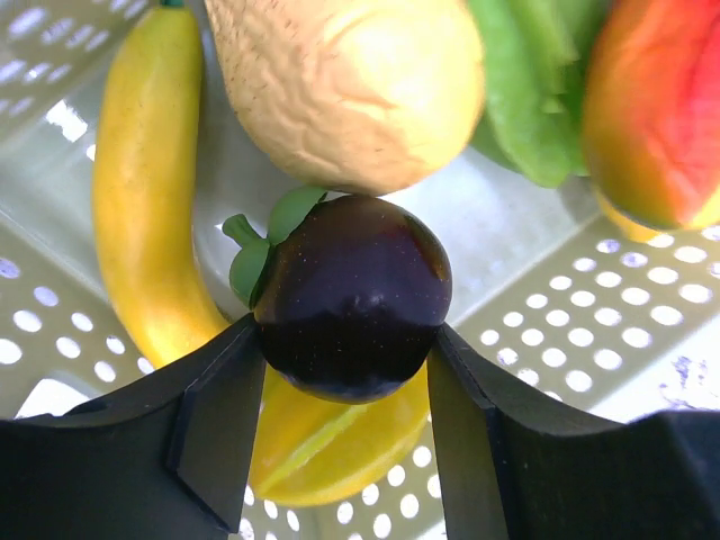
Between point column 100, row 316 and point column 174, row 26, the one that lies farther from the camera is point column 100, row 316.
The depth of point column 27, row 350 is 0.133 m.
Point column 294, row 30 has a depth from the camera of 0.101 m.
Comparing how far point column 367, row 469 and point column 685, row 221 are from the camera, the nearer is point column 685, row 221.
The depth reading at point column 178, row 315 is 0.156 m.
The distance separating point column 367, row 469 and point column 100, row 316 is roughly 0.118 m.
